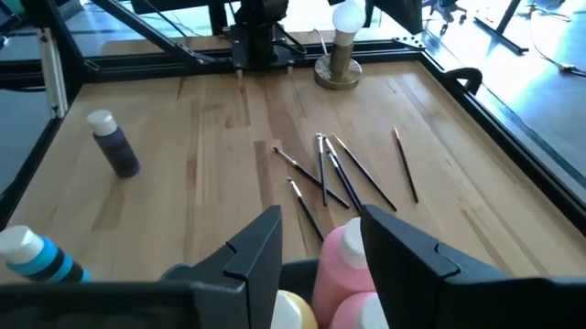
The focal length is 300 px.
Put a dot at the midpoint of the thin paintbrush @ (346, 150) and the purple bottle @ (108, 135): is the thin paintbrush to the dot's right or left? -> right
If this picture were projected onto a screen, which side would the purple bottle @ (108, 135) be on for the audience in front: left or right? -> left
From the camera's view, which side of the gripper, right or left, is opposite the side the thin paintbrush is on? -> left
